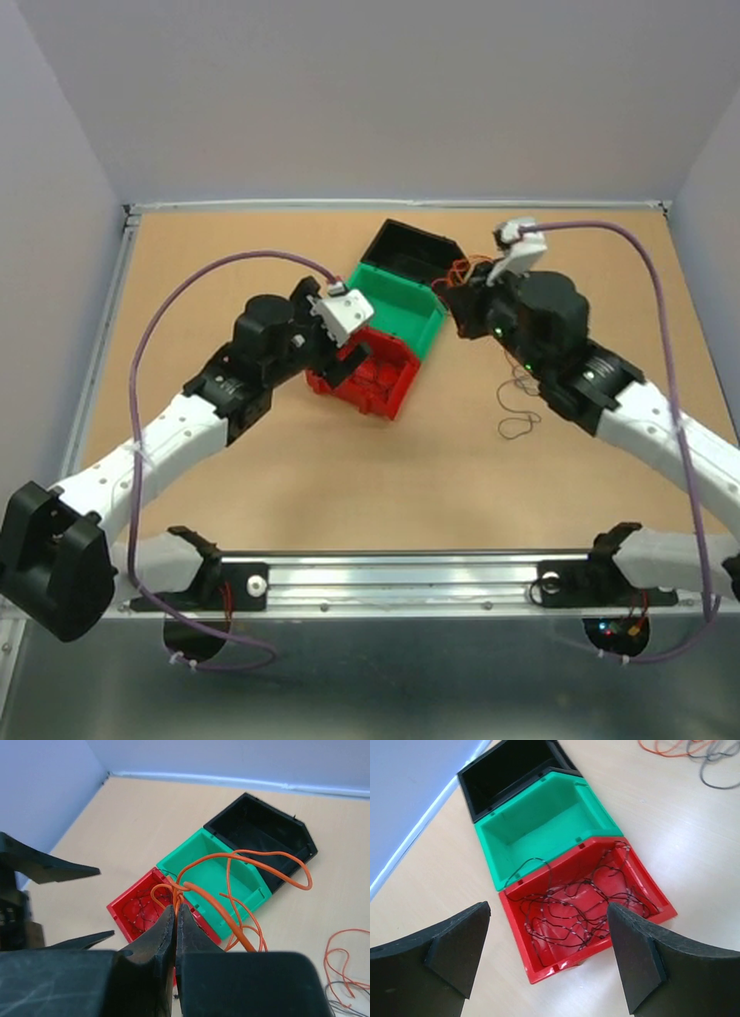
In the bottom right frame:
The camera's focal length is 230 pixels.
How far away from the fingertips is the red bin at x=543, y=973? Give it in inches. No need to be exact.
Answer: 5
